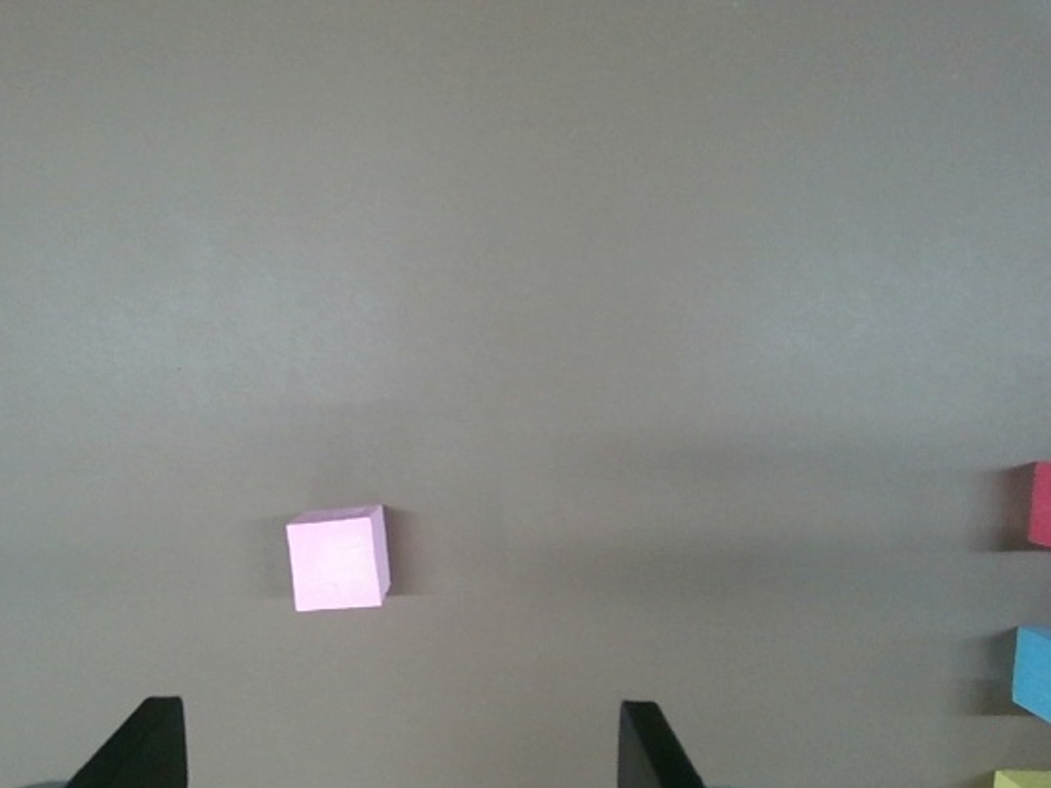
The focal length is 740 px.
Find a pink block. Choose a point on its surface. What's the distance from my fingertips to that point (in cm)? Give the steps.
Where the fingertips would meet: pixel (401, 743), depth ≈ 16.4 cm
Pink block: pixel (337, 547), depth ≈ 50.6 cm
Forward = object depth - fingertip depth = 50.6 - 16.4 = 34.2 cm
Right of the fingertips ≈ -6.5 cm
Down from the fingertips ≈ -0.6 cm
Straight-line distance = sqrt(forward^2 + right^2 + down^2) = sqrt(34.2^2 + (-6.5)^2 + (-0.6)^2) = 34.8 cm
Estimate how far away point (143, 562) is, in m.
0.573
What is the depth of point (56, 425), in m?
0.563
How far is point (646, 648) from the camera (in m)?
0.566
